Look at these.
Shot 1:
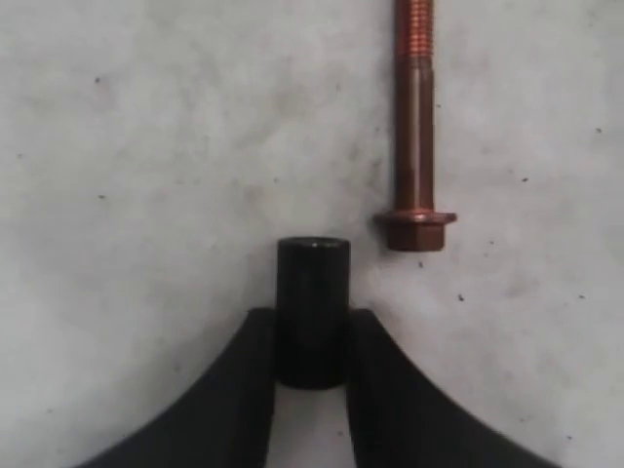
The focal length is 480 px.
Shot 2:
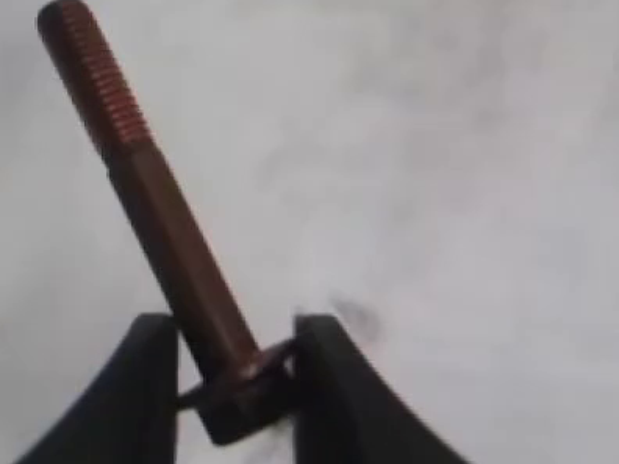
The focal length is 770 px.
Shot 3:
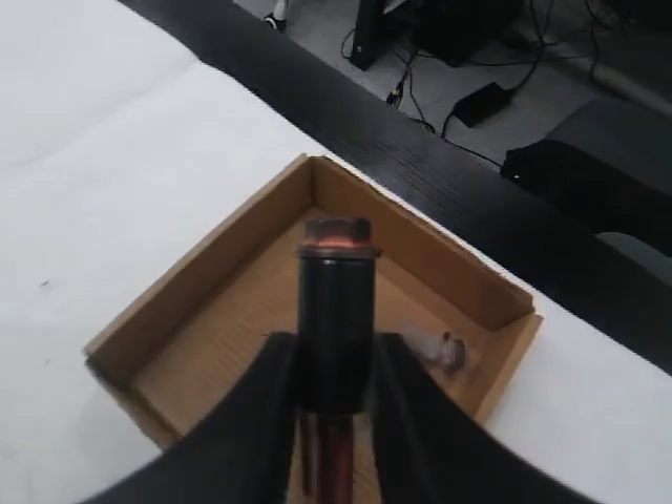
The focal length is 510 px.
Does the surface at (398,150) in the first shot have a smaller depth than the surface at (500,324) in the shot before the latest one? Yes.
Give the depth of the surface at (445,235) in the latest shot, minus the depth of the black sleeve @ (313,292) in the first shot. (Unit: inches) 7.3 inches.
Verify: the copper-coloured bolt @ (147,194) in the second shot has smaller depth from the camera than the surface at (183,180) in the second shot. Yes.
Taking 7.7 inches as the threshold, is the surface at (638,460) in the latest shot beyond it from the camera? Yes.
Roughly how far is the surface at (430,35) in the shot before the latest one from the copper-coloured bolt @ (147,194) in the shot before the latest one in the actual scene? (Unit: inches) 6.3 inches.
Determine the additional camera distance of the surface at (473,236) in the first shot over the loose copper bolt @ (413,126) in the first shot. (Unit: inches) 0.8 inches.
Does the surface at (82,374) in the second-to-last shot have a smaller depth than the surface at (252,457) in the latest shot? No.
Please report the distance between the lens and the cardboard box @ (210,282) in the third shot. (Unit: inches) 11.5 inches.
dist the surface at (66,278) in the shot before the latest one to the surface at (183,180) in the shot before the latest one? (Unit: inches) 1.8 inches.
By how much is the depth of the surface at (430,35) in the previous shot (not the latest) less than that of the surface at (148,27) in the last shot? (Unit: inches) 6.5 inches.
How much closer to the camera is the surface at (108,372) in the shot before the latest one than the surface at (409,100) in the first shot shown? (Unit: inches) 1.0 inches.
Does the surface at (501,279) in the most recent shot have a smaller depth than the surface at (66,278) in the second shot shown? No.
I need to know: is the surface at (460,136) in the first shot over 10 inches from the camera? No.
